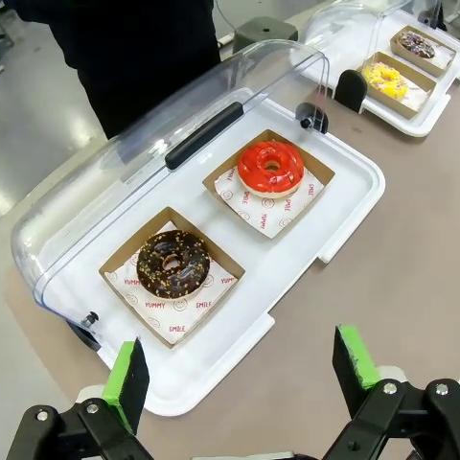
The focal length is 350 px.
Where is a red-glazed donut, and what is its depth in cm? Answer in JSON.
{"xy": [270, 167], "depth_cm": 50.9}
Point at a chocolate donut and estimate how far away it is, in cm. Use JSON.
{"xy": [178, 246], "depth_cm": 43.4}
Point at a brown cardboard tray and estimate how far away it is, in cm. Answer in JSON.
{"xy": [168, 215], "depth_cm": 46.3}
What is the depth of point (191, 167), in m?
0.524
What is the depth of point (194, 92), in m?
0.363
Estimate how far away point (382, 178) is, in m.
0.472
